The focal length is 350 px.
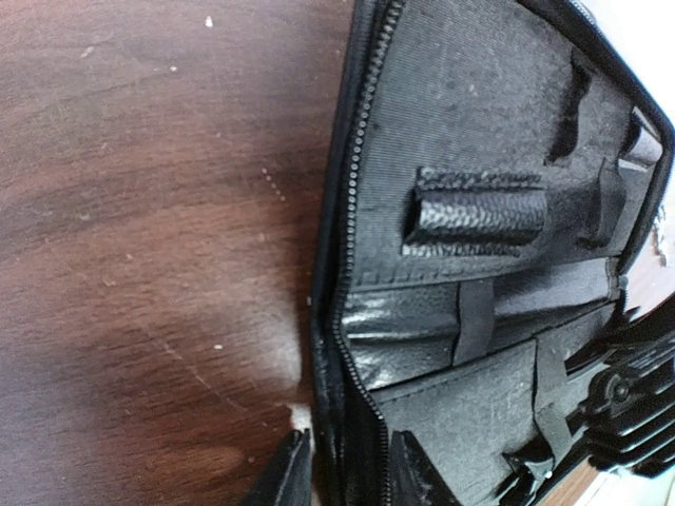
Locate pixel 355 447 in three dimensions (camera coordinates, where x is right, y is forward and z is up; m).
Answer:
(0.003, 0.095, -0.054)

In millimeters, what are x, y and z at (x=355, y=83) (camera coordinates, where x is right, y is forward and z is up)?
(2, 66, 37)

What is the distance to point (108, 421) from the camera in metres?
0.072

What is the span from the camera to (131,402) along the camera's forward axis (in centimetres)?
7.6

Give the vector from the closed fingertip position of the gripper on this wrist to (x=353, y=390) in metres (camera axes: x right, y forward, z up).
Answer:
(0.001, 0.002, 0.017)

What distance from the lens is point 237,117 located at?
0.307 ft

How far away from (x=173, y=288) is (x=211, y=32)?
0.260 feet

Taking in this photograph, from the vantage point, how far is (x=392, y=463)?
8.5 cm

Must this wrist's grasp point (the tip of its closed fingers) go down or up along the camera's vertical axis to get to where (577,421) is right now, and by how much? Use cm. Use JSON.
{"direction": "down", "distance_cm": 2.9}

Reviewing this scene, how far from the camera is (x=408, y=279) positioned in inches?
3.96

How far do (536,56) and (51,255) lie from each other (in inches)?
5.61

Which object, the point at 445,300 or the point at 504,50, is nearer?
the point at 504,50

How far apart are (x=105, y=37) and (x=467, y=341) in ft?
0.508

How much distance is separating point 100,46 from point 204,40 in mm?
33

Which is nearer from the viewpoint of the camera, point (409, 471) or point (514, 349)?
point (409, 471)

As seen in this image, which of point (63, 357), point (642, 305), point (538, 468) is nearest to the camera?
point (63, 357)

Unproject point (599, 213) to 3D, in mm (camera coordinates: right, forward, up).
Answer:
(115, 132, 23)

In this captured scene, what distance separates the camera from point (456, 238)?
0.097 m

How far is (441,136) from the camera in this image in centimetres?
8.3

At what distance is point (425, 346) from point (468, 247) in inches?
1.34

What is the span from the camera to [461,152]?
0.288 ft

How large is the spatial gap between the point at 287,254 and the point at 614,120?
0.143 meters

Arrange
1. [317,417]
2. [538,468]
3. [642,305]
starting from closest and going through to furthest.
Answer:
[317,417] → [538,468] → [642,305]

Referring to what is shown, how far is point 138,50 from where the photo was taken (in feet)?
0.261

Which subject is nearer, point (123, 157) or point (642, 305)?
point (123, 157)

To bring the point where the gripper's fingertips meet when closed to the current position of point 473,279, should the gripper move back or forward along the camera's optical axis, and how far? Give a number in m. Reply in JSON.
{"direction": "forward", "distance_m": 0.022}

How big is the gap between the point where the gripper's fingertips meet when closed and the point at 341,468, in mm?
10
